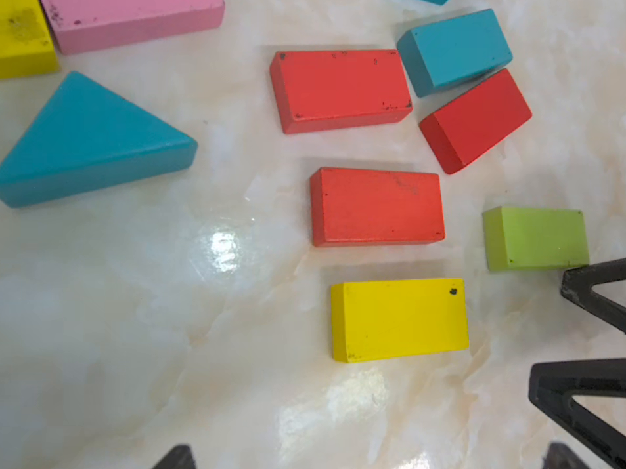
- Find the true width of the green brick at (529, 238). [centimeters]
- 2.9cm
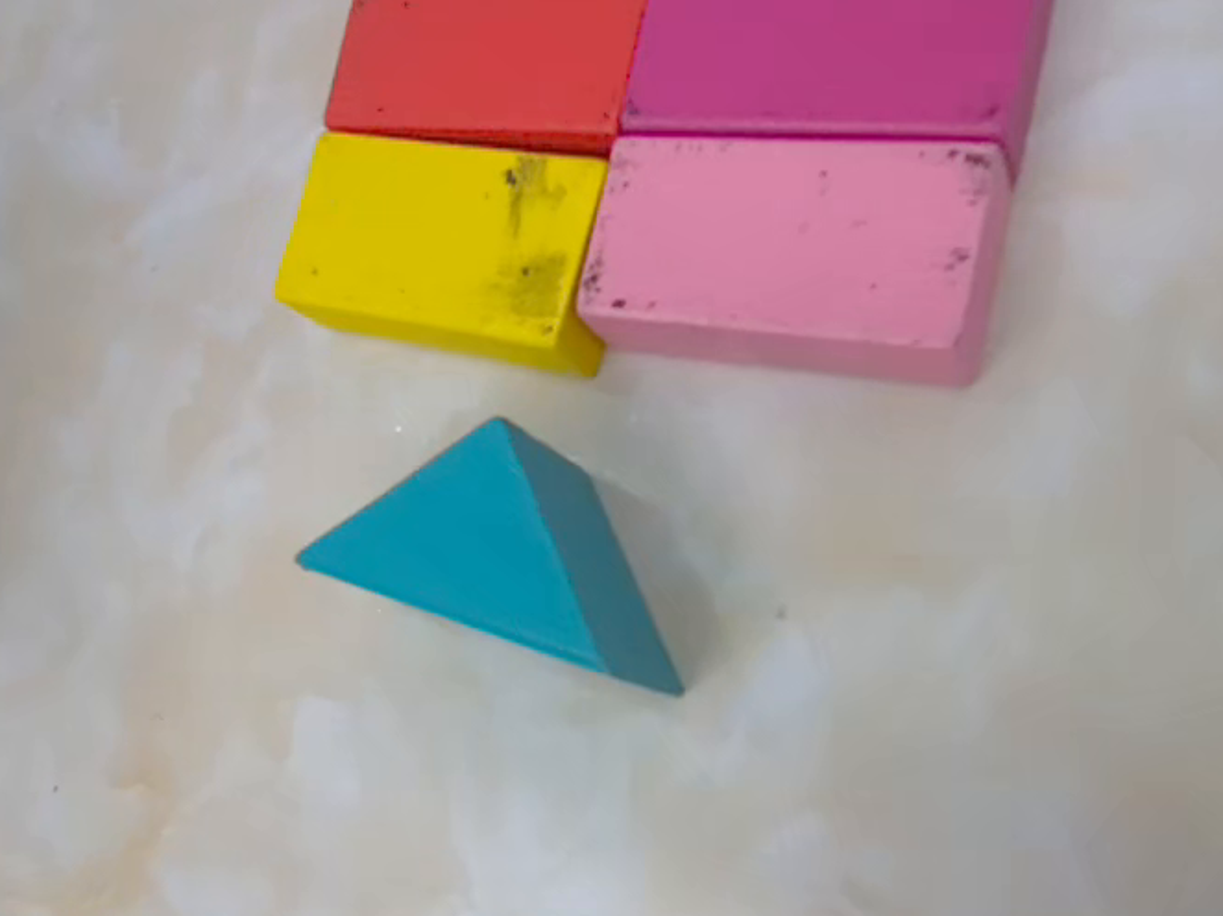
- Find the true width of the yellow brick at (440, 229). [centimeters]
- 3.2cm
